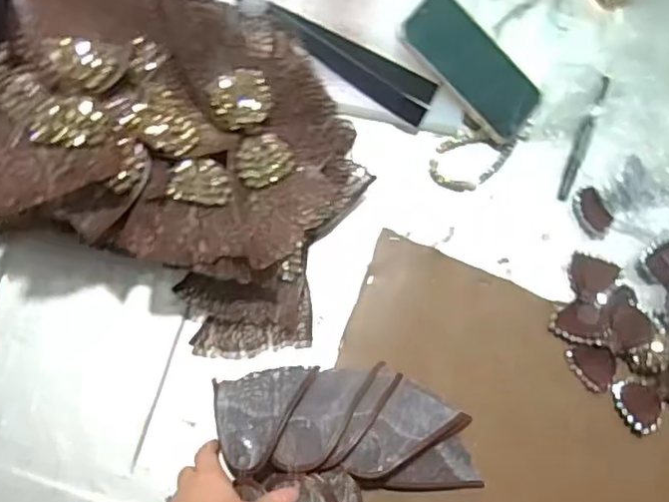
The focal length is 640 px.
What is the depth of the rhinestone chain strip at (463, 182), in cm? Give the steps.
Edge pixels: (428, 162), (506, 162)
Real span ≈ 8.1 cm
Span in the image = 506 - 428 = 78 px
Distance from the camera = focal length * real span / span in the image = 640 * 8.1 / 78 = 66.5 cm
